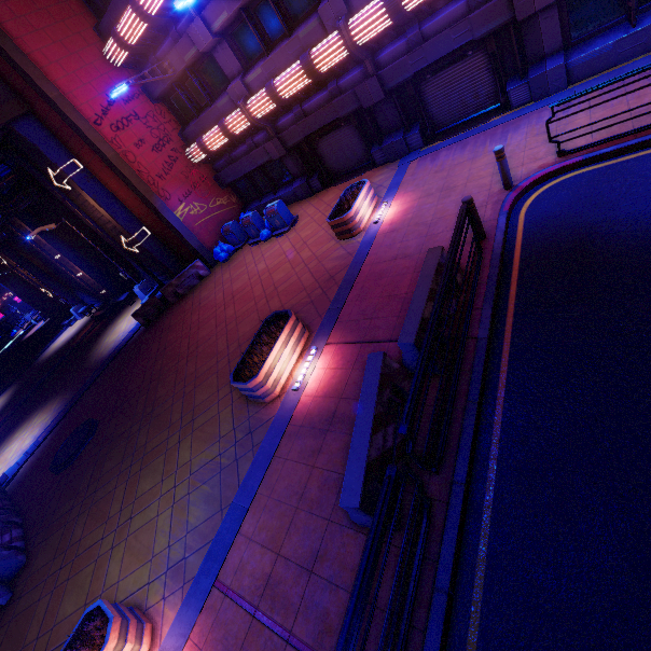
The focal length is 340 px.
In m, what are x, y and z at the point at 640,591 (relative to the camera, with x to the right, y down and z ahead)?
(3.05, 2.57, 3.45)

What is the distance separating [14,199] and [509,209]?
73.0 feet

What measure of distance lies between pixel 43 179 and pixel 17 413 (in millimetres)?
13330

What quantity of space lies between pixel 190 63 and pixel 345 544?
57.9 ft

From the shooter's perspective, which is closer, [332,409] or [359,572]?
[359,572]

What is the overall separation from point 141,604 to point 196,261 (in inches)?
541

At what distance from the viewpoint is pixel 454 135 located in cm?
1224

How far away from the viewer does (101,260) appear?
72.2 ft

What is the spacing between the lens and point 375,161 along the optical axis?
14176mm

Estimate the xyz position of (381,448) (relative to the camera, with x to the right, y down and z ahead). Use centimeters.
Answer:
(80, 178, 505)

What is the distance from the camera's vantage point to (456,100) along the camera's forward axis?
39.4ft

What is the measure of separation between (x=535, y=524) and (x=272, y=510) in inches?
158

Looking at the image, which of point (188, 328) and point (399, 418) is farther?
point (188, 328)

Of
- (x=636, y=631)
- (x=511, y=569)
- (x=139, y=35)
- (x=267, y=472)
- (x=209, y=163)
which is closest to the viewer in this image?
(x=636, y=631)

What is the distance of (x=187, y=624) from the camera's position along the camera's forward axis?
550 centimetres

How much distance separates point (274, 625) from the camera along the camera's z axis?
4.82 m

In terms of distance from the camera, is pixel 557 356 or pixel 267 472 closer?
pixel 557 356

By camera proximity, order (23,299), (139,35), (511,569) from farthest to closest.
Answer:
(23,299)
(139,35)
(511,569)

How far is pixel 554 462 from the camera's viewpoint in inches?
177

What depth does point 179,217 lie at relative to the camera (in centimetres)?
1651

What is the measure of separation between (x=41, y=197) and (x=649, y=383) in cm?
2571

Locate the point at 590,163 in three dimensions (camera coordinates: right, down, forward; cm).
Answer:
(590, -363, 777)

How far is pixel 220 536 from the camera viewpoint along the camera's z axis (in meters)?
6.27
